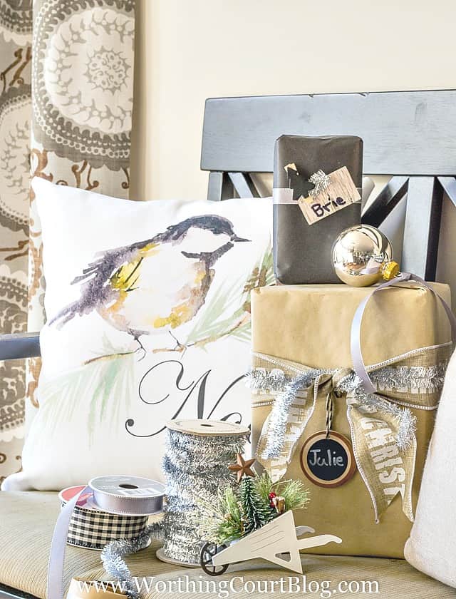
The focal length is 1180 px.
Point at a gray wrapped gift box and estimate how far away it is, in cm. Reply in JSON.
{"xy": [289, 217], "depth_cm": 143.4}
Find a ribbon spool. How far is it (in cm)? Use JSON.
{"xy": [194, 480], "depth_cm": 130.1}
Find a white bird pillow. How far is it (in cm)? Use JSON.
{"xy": [138, 327], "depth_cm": 159.9}
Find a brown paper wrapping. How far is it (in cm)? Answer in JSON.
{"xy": [328, 347], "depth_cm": 133.4}
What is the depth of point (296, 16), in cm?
181.4
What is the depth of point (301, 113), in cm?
174.1
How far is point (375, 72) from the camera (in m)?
1.719
